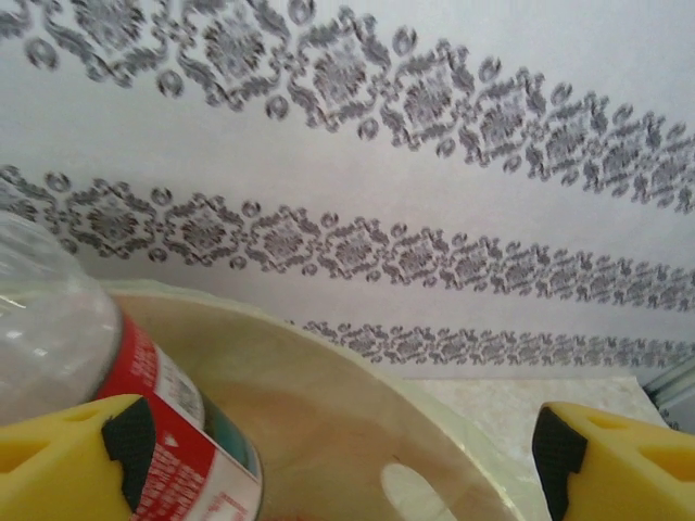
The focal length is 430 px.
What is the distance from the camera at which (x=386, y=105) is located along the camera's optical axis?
0.265 metres

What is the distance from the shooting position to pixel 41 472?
0.202 ft

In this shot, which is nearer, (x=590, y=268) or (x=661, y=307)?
(x=590, y=268)

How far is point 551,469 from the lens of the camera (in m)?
0.087

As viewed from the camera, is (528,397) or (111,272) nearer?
(111,272)

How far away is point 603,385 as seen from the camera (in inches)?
25.63

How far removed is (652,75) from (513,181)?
109mm

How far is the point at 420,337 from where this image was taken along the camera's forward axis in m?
0.474

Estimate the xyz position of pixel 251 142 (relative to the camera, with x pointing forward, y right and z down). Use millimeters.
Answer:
(267, -56, -76)

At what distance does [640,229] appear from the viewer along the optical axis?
40.5 cm

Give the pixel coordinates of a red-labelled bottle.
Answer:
(163, 423)

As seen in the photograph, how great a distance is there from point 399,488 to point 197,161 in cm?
21.6

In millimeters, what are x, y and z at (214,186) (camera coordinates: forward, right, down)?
(285, -84, -52)

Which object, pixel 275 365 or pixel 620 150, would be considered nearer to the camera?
pixel 275 365

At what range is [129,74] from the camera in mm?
224

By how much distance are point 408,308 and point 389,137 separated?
200 mm

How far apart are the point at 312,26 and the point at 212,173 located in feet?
0.357

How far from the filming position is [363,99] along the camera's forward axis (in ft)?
0.849
